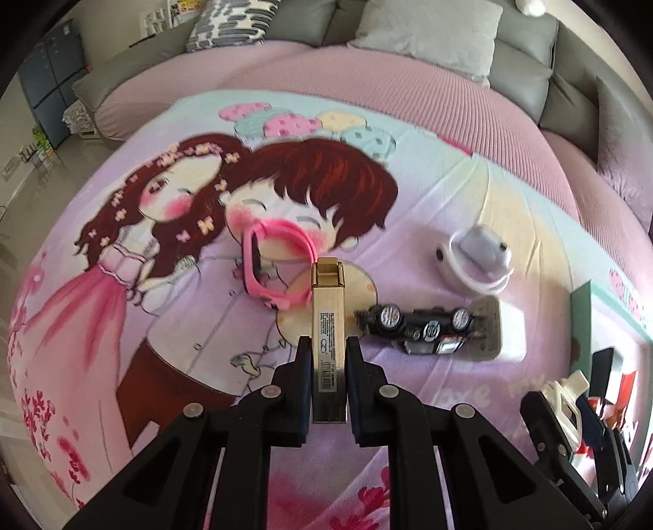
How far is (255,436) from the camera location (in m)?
0.06

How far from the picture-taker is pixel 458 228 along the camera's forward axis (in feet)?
0.60

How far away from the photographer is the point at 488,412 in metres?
0.13

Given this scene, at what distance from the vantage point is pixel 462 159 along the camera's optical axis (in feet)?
0.75

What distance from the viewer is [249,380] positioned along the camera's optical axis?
13.4 centimetres

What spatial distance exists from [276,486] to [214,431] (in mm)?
86

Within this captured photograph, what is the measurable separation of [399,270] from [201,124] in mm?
281

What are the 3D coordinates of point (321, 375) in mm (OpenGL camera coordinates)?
(-2, -39, -98)

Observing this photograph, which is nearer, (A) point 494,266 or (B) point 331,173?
(A) point 494,266

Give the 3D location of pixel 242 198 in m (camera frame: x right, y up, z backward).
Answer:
(-0.066, 0.065, -0.185)

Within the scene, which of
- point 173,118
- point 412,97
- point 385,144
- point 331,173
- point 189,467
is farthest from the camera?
point 412,97

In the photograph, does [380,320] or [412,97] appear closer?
[380,320]

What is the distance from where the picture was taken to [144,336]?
138 millimetres

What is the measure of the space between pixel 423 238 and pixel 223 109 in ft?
0.96

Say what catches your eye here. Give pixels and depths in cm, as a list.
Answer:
- pink watch (272, 265): 16.6 cm
- printed blanket (163, 305): 14.9 cm
- slim gold case (327, 326): 10.7 cm

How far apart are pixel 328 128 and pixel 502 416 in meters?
0.30

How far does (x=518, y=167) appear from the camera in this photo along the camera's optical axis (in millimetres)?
258

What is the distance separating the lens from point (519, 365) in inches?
5.44
